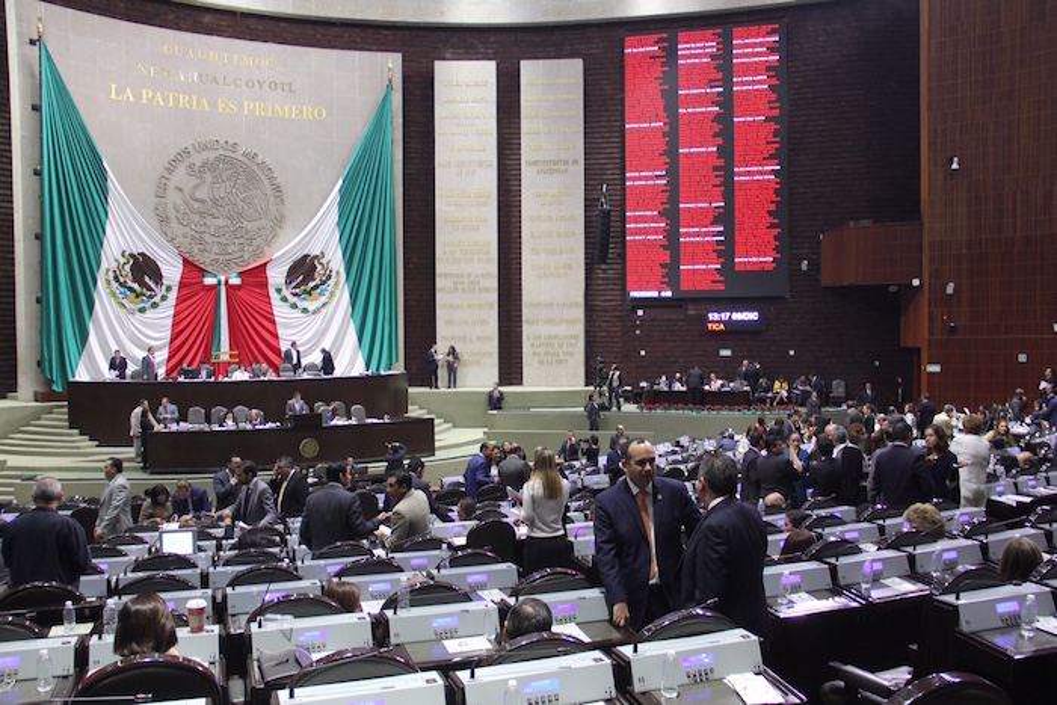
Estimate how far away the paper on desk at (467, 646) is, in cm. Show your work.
Edges: (444, 647), (492, 644)
Physical size ≈ 21.8 cm
Size in the image = √((492 - 444)² + (647 - 644)²) = 48 px
Focal length ≈ 940 px
Depth = focal length × physical size / size in the image = 940 × 21.8 / 48 = 426.9 cm
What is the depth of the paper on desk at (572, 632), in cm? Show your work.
Edges: (551, 627), (592, 640)
Physical size ≈ 19.7 cm
Size in the image = √((592 - 551)² + (640 - 627)²) = 43 px
Depth = focal length × physical size / size in the image = 940 × 19.7 / 43 = 430.7 cm
